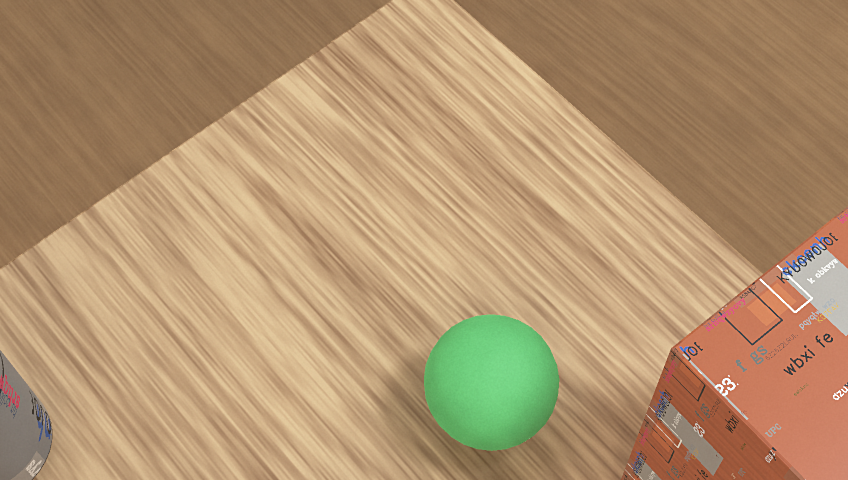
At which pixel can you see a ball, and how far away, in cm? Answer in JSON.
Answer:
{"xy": [491, 382], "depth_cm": 49.9}

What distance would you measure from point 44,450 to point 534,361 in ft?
0.70

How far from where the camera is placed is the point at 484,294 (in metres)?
0.58

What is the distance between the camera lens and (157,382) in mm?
561

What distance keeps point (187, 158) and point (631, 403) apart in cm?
24.5

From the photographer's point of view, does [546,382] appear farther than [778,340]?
Yes

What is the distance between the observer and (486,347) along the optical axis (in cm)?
50.4

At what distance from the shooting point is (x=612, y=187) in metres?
0.60

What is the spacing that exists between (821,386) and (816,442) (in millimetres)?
18

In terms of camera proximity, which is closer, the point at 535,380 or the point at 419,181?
the point at 535,380

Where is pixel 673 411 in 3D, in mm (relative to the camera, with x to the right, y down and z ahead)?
(81, 56, 409)

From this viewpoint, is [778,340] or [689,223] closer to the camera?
[778,340]

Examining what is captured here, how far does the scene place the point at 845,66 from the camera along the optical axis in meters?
1.42

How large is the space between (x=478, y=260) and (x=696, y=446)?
19.7 cm

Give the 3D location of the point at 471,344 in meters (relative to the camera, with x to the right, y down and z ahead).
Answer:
(0.019, 0.042, 0.507)

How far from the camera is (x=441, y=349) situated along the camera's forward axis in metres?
0.52

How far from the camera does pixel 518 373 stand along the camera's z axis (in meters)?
0.50

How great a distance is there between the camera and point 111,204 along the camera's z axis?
23.83 inches
